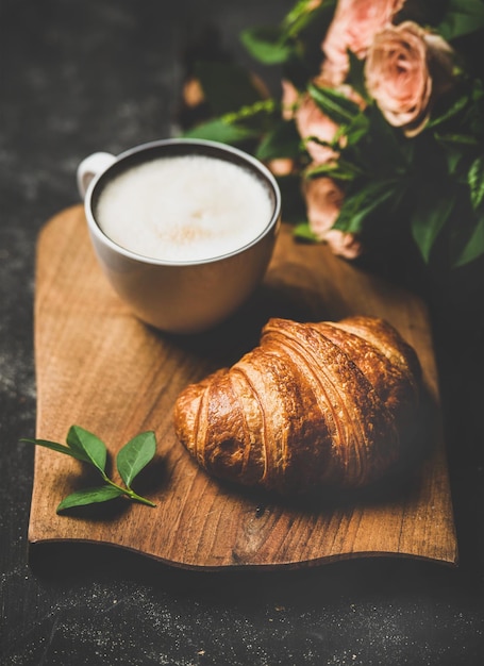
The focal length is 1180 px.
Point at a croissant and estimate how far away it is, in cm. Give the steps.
Pixel: (305, 408)
Edges: (180, 439), (418, 380)
Span in pixels = √((418 − 180)² + (439 − 380)²) = 245 px
True span ≈ 12.3 cm
Distance = focal length × true span ÷ span in pixels = 1180 × 12.3 ÷ 245 = 59.2 cm
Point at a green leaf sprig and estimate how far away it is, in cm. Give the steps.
Pixel: (98, 461)
Edges: (20, 440), (143, 468)
Span in pixels = √((143 − 20)² + (468 − 440)²) = 126 px
True span ≈ 6.4 cm
Distance = focal length × true span ÷ span in pixels = 1180 × 6.4 ÷ 126 = 59.9 cm
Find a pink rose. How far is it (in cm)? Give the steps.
Pixel: (407, 73)
Edges: (405, 134), (411, 21)
Span in pixels = √((411 − 405)² + (134 − 21)²) = 113 px
True span ≈ 6.2 cm
Distance = focal length × true span ÷ span in pixels = 1180 × 6.2 ÷ 113 = 64.7 cm
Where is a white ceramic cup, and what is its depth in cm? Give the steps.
Pixel: (173, 278)
Edges: (103, 152), (229, 314)
Span in pixels = √((229 − 103)² + (314 − 152)²) = 205 px
True span ≈ 11.1 cm
Distance = focal length × true span ÷ span in pixels = 1180 × 11.1 ÷ 205 = 63.9 cm
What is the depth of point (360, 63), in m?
0.669
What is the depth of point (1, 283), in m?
0.751
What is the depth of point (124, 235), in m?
0.635
